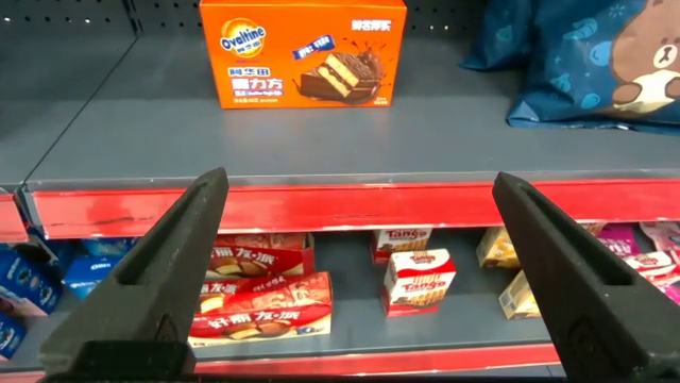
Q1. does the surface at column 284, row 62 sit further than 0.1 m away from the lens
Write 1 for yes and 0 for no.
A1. 1

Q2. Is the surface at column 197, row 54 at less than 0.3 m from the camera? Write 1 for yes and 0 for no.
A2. 0

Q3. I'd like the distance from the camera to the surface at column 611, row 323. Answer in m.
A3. 0.070 m

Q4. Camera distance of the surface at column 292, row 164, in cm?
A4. 28.7 cm

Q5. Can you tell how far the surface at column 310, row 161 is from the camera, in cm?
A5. 29.1 cm

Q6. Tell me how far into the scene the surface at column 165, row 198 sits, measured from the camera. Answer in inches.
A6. 10.7 in

